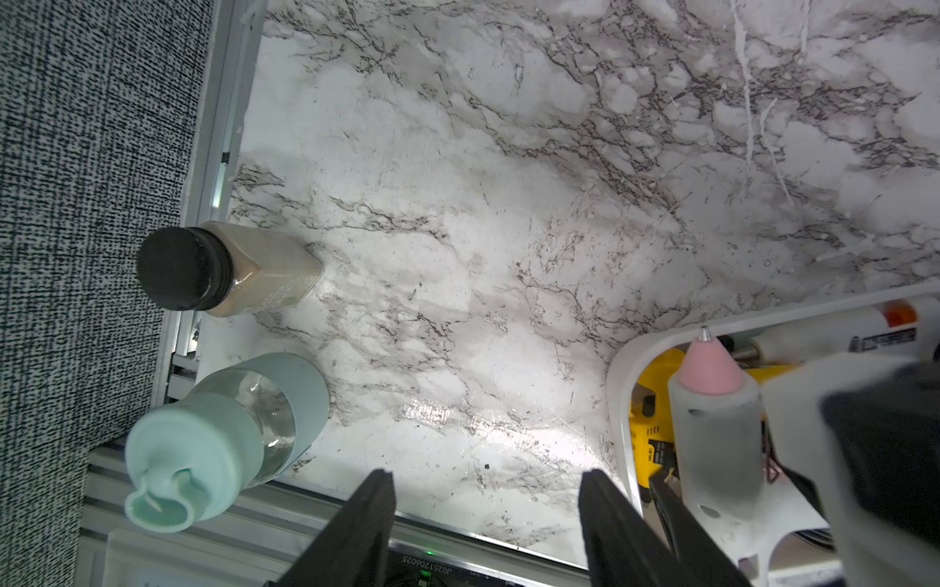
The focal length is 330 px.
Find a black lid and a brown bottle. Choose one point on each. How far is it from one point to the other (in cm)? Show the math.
Black lid: pixel (184, 259), depth ≈ 16.9 cm
Brown bottle: pixel (226, 270), depth ≈ 17.9 cm
Gap across the image ≈ 1.6 cm
Depth gap = 17.9 - 16.9 = 1.0 cm
Total distance = sqrt(gap across the image^2 + depth gap^2) = sqrt(1.6^2 + 1.0^2) = 1.9 cm
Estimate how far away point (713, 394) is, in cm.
17.2
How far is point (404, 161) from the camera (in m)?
0.265
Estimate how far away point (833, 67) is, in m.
0.249
